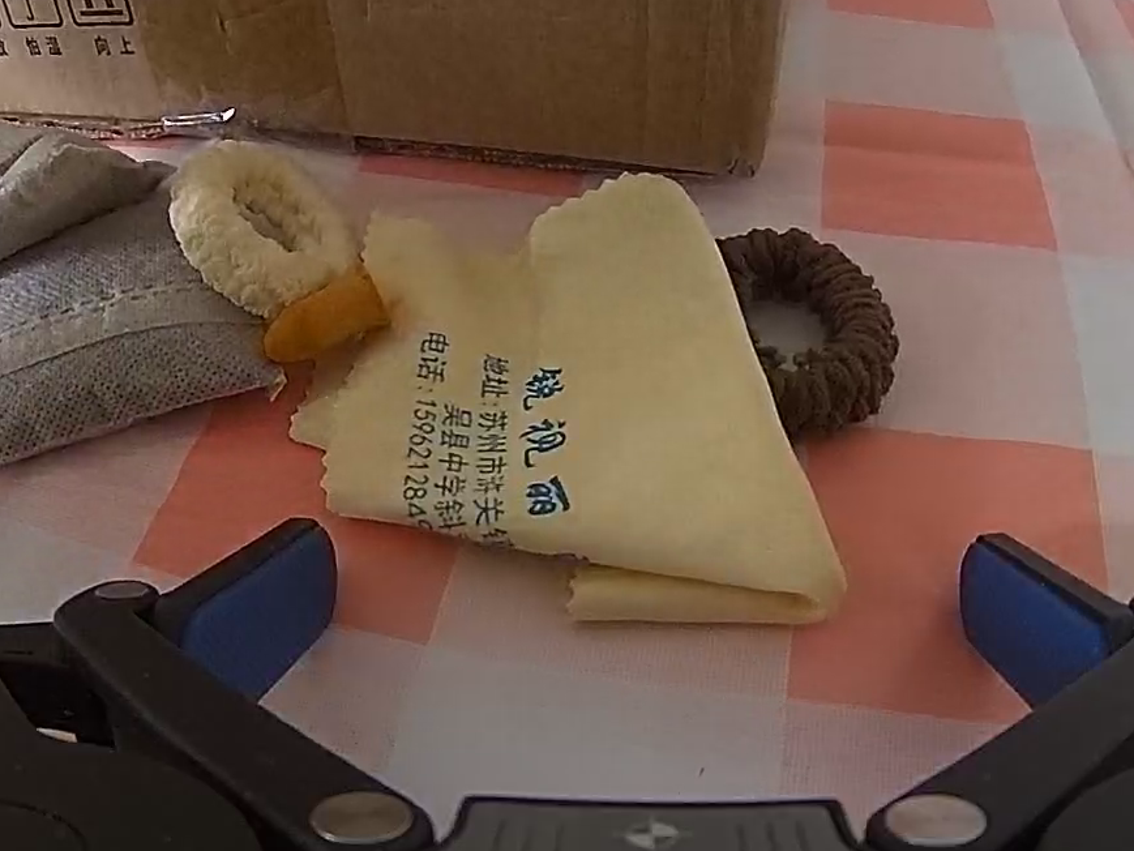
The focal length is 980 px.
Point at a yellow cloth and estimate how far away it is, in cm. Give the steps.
Location: (570, 392)
Opposite edges: (326, 462), (767, 391)
Size in the image = √((767 - 326)² + (462 - 391)²) = 447 px
Physical size ≈ 7.5 cm
Distance from the camera = focal length × physical size / size in the image = 980 × 7.5 / 447 = 16.4 cm
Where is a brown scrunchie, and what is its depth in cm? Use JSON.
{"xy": [831, 385], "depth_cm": 16.8}
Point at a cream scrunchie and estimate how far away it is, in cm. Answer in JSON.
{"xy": [260, 232], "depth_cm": 17.6}
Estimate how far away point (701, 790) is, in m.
0.127
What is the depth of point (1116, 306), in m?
0.202
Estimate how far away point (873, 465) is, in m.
0.171
